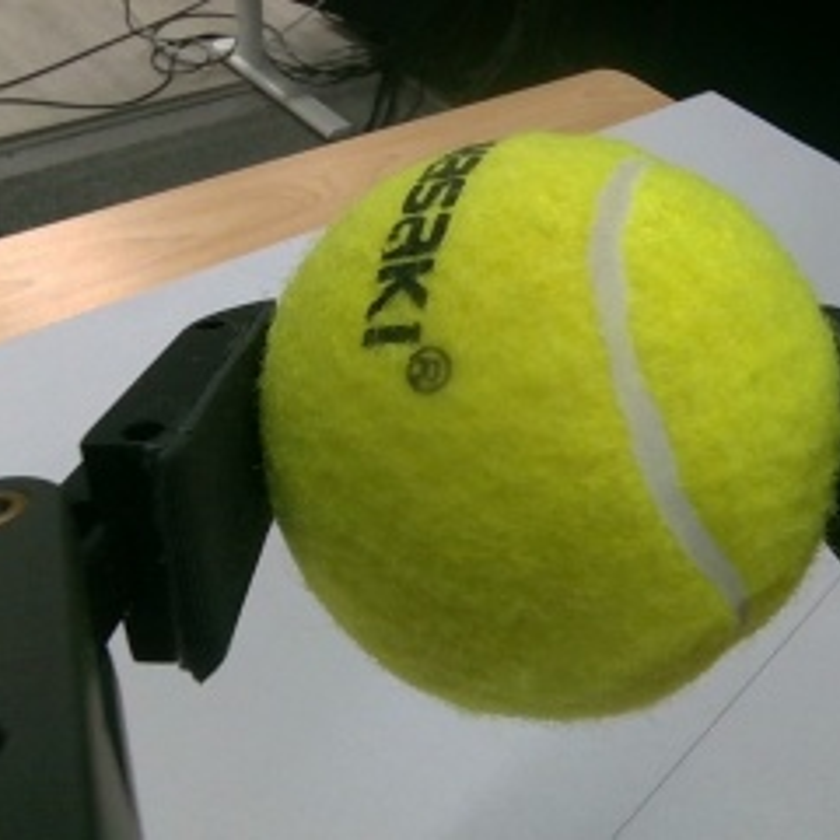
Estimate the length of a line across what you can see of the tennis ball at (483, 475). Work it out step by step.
Actual size ≈ 6.7 cm
Opposite edges: (326, 607), (772, 235)
Size in pixels = √((772 − 326)² + (607 − 235)²) = 581 px
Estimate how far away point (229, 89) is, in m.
1.878
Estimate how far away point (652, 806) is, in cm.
23.1
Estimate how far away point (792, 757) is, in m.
0.250
